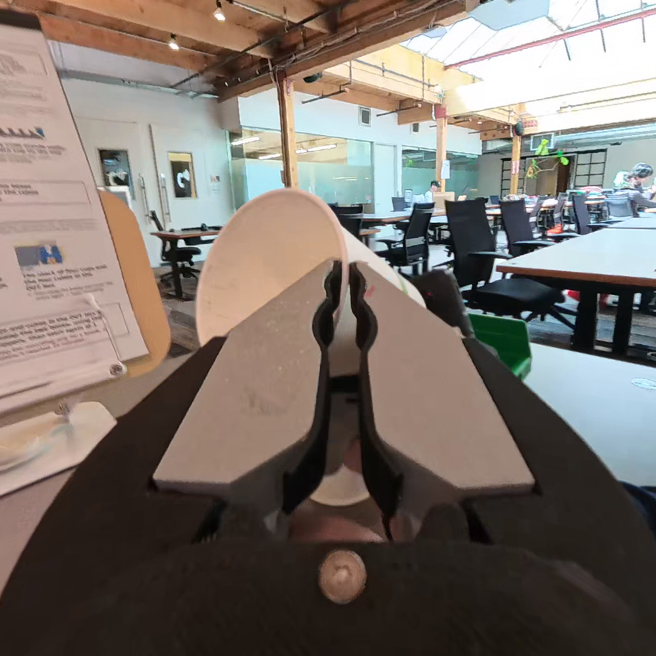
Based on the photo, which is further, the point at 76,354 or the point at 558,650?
the point at 76,354

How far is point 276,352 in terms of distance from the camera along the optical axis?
92 mm

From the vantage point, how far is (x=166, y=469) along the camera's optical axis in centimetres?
7.0

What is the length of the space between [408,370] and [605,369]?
712 mm

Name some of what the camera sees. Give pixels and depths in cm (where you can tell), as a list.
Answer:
- green bin (498, 339)
- white paper cup (268, 262): 16.7 cm

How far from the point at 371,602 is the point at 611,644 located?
2.7 centimetres

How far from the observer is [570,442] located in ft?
0.23

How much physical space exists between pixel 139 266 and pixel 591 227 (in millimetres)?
4635

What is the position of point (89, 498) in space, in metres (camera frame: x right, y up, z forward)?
(-0.037, -0.026, 0.066)

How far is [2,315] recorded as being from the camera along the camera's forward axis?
0.41 meters

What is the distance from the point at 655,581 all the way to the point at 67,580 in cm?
7.8

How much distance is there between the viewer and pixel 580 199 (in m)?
3.93

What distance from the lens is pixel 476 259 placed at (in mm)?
2341

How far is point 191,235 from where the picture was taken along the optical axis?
4.26m

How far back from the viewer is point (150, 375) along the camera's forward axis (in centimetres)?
71.8

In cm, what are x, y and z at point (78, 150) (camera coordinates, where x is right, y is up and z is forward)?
(-30.3, 22.1, 48.4)
